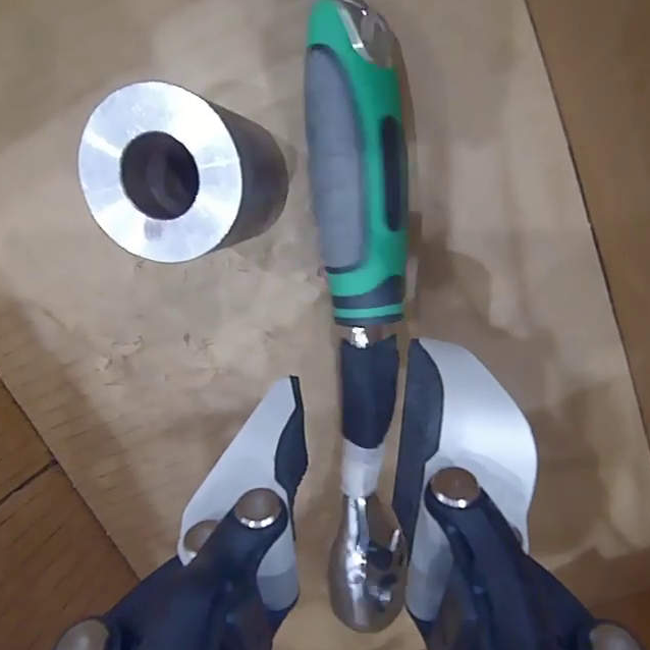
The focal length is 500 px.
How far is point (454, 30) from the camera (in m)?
0.14
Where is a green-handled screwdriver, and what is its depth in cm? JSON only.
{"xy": [350, 60], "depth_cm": 10.9}
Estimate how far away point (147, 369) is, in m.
0.19
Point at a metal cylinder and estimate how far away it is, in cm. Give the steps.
Location: (219, 168)
Opposite edges: (141, 255), (213, 104)
Size in the image = sqrt((213 - 141)^2 + (255 - 104)^2) = 167 px
True size ≈ 3.9 cm
Distance from the camera = focal length * true size / size in the image = 500 * 3.9 / 167 = 11.7 cm
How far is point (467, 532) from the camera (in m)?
0.08
